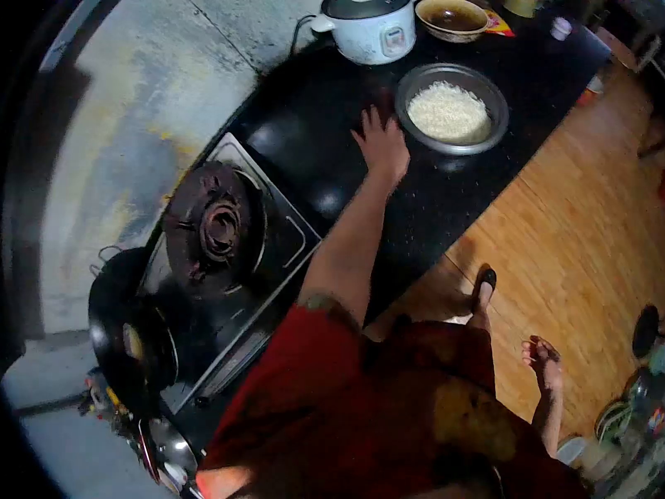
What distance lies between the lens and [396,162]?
405 mm

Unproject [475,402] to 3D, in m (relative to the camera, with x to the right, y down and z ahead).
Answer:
(0.151, 0.172, 0.213)

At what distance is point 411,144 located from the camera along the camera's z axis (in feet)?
1.445

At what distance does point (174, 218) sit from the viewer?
19.03 inches

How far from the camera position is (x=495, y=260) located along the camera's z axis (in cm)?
104.9

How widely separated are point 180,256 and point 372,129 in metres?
0.456

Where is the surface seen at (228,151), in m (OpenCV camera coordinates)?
(-0.209, -0.189, 0.449)

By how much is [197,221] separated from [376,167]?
36.3cm

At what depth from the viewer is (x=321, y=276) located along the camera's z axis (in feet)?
0.927

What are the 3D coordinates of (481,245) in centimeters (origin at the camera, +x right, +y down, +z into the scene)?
(69.6, -1.9, 106.4)

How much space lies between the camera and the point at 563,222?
92.7cm

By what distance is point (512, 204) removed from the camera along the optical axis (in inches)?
40.29

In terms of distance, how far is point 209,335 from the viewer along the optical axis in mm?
455

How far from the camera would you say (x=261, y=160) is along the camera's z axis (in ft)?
1.789
